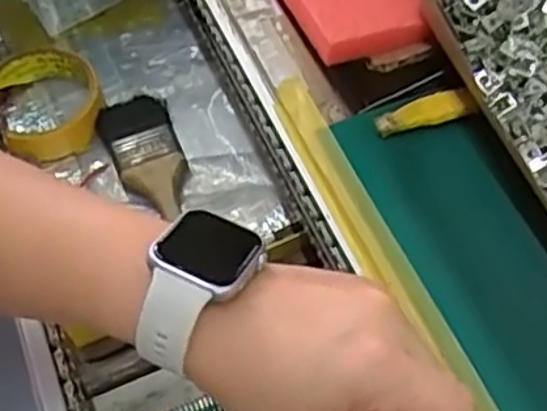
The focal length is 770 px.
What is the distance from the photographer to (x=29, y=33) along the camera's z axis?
663 millimetres

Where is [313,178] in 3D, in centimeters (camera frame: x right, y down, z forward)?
(2.3, -1.6, 44.7)

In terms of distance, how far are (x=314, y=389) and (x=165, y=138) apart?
319 mm

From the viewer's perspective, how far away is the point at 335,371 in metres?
0.268

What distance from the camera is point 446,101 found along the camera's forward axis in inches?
18.07

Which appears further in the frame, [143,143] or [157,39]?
[157,39]

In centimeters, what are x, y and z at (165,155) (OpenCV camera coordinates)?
(-7.7, -3.6, 54.6)

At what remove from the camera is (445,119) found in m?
0.456

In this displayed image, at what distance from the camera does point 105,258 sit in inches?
11.98

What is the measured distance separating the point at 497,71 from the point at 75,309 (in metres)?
0.268

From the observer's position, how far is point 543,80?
0.424 metres

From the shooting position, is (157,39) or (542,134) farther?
(157,39)

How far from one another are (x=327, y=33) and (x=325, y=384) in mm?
243

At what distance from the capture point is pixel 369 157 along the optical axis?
17.79 inches

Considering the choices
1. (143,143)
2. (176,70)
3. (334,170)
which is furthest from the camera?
(176,70)

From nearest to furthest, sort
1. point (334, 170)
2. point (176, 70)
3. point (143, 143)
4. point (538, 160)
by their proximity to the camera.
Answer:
point (538, 160) → point (334, 170) → point (143, 143) → point (176, 70)

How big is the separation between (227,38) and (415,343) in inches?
11.38

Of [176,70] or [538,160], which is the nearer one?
[538,160]

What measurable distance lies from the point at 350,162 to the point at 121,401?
0.210 m

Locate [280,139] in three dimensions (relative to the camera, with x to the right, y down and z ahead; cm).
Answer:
(0.4, -4.0, 46.4)

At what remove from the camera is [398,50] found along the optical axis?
18.37 inches

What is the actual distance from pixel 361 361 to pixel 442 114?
9.03 inches

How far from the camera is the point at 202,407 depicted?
45.1cm
